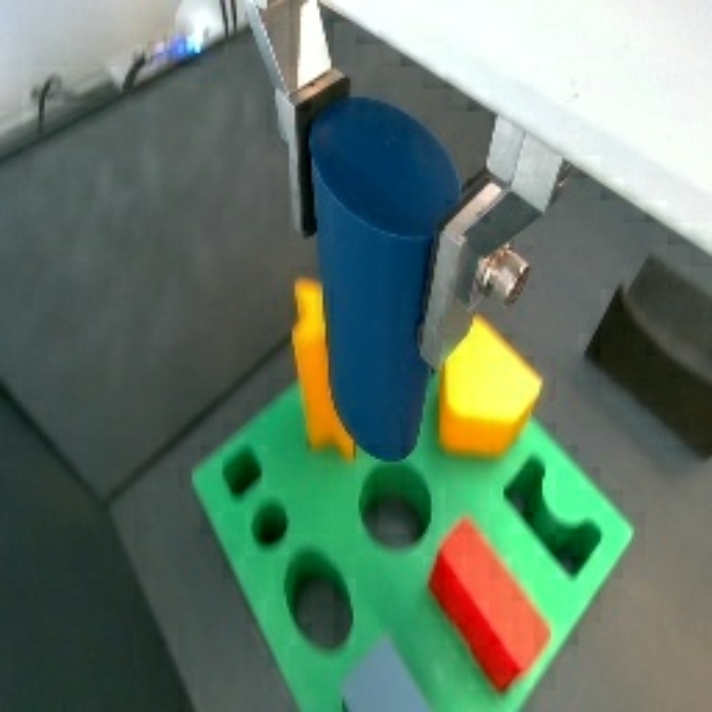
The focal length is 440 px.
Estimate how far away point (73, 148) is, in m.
0.346
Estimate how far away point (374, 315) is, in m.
0.141
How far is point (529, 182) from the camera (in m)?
0.099
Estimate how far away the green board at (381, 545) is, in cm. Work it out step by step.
Real size ~ 27.8 cm
Edges: (223, 545), (624, 545)
Size in pixels = 624 - 223 = 401 px
Distance = focal length * real size / size in pixels = 440 * 27.8 / 401 = 30.5 cm
